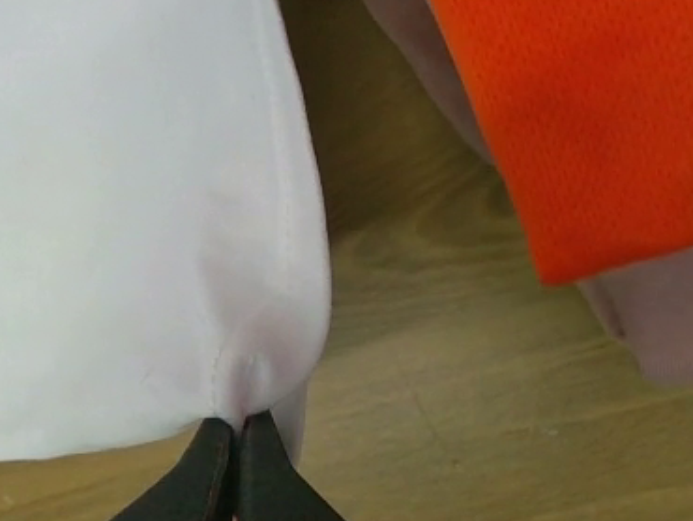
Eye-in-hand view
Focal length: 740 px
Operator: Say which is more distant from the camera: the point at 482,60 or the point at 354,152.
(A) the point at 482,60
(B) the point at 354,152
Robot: (B)
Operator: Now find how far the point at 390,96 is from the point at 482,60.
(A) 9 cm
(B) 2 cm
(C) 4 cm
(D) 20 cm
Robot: (A)
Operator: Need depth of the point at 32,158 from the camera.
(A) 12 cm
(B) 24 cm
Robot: (B)
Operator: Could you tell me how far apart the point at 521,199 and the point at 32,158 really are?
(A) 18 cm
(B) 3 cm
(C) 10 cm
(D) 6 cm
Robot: (A)
